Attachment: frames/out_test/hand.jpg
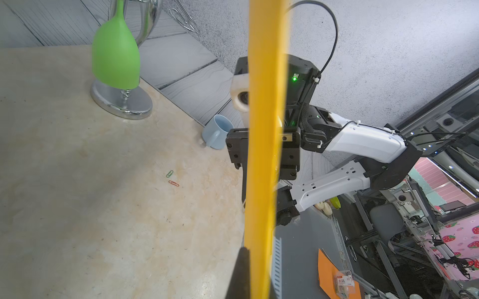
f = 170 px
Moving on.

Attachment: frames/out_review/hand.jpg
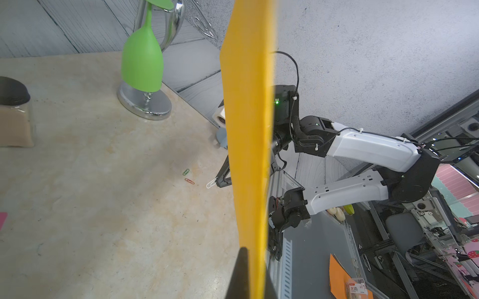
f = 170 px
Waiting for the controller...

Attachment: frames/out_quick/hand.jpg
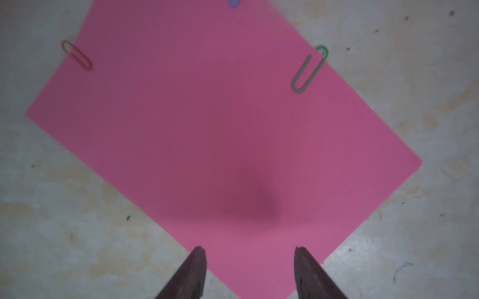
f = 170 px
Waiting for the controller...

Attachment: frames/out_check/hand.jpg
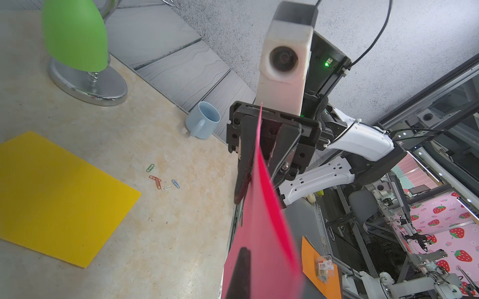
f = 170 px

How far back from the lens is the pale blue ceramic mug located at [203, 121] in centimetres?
Approximately 54.3cm.

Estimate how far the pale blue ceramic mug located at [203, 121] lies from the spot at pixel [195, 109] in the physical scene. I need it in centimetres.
Approximately 5.5cm.

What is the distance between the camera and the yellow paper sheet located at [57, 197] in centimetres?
Approximately 27.6cm.

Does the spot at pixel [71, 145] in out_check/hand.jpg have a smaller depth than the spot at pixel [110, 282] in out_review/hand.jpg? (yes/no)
No.

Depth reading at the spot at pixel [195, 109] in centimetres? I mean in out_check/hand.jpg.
Approximately 55.7cm.

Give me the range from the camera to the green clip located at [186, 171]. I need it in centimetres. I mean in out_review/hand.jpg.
Approximately 47.4cm.

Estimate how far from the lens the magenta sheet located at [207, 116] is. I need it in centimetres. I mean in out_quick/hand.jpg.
Approximately 10.4cm.

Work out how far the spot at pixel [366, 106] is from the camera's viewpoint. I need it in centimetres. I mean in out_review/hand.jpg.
Approximately 62.0cm.

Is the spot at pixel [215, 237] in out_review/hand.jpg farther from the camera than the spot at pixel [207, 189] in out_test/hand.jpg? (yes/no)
No.

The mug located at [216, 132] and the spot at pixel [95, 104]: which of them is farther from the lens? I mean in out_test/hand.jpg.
The mug located at [216, 132].

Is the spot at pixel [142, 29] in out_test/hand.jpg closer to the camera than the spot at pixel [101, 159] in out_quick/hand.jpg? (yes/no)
No.

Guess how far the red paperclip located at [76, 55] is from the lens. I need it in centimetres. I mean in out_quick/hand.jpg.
Approximately 10.4cm.

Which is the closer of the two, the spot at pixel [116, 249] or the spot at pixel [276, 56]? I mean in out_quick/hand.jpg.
The spot at pixel [276, 56].

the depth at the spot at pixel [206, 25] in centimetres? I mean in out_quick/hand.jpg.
Approximately 9.7cm.

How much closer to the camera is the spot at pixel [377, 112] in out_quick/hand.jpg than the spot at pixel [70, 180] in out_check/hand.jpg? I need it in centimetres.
20.1cm.

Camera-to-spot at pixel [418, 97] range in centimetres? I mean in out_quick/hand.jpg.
Approximately 9.5cm.

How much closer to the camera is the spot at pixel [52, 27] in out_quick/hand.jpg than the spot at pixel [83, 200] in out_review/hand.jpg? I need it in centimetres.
19.9cm.

